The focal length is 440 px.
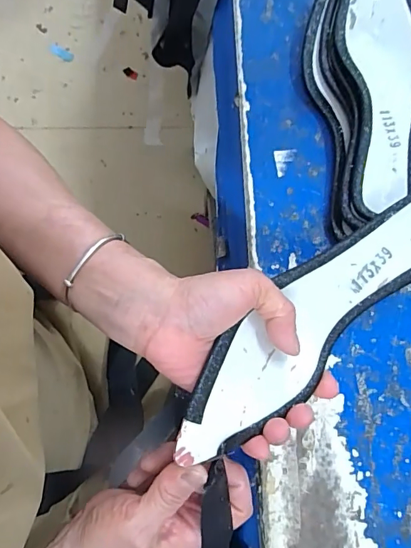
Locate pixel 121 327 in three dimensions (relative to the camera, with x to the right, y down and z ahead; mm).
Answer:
(-53, 38, 274)

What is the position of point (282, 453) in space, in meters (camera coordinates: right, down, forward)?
(0.058, 0.140, 0.322)

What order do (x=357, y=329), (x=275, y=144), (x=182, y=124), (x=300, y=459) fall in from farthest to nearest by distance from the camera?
(x=182, y=124) → (x=275, y=144) → (x=357, y=329) → (x=300, y=459)

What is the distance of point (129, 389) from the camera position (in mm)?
417

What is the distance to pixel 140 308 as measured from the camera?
0.268 metres

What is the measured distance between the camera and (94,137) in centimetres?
120.1

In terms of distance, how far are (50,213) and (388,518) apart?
32.2 cm

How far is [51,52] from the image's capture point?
127.1cm

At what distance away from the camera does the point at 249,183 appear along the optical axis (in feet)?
1.302

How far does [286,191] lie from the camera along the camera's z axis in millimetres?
397

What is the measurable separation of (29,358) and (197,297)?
0.109 metres

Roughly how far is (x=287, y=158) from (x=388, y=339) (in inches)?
7.07

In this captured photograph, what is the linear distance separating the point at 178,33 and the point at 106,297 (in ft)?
1.502

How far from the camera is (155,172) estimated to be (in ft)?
3.940

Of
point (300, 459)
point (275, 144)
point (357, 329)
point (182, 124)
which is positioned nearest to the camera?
point (300, 459)

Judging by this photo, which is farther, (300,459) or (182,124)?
(182,124)

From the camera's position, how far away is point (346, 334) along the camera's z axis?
353 millimetres

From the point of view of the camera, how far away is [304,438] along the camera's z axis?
326mm

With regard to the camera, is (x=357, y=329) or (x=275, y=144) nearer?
(x=357, y=329)

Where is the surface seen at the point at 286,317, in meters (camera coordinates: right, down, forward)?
(0.050, 0.031, 0.272)

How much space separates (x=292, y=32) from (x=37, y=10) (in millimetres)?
1113

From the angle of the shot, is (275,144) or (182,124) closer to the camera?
(275,144)

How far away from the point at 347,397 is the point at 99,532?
20.4 centimetres
